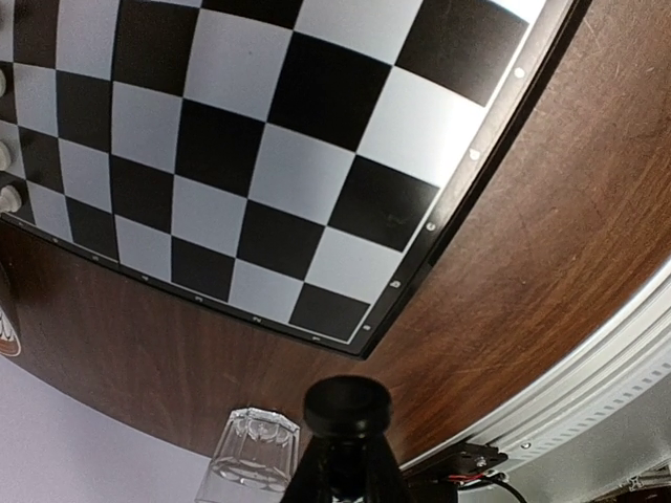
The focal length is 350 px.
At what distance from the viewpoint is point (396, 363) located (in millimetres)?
212

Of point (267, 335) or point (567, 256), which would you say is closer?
point (567, 256)

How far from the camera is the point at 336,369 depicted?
223 mm

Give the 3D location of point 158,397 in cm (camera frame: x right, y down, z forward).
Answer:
(-18.2, 13.3, 29.7)

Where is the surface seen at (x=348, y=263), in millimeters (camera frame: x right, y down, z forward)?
(2, 0, 143)

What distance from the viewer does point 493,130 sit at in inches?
4.01

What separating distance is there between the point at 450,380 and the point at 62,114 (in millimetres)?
262

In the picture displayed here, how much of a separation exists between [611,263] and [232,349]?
0.762ft

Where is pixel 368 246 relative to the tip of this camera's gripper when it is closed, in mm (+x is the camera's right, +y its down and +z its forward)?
(8, -59, 43)

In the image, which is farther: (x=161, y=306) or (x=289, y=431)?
(x=289, y=431)

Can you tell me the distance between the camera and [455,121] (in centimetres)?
10.1

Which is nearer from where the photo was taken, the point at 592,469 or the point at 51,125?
the point at 51,125

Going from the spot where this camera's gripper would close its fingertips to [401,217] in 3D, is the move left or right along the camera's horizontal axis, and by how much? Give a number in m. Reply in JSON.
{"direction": "right", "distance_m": 0.019}

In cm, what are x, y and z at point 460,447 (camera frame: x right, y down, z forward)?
(10.8, 17.2, 28.6)

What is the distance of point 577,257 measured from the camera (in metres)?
0.148

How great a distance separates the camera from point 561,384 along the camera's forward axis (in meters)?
0.214

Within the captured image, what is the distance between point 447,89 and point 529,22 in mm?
35

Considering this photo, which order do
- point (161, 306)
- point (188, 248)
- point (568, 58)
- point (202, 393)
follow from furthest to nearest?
point (202, 393)
point (161, 306)
point (188, 248)
point (568, 58)

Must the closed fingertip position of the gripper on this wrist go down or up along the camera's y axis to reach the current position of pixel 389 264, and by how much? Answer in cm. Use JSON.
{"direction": "up", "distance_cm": 5.2}

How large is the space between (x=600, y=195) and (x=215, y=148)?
0.520 feet

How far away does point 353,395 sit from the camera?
75mm

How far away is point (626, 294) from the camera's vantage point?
6.24 inches

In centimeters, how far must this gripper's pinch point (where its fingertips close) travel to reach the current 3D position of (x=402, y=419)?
18.9

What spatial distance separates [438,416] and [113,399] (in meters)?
0.356

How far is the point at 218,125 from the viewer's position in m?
0.110

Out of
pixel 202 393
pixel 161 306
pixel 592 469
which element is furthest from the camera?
pixel 592 469

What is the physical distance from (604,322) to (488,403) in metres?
0.107
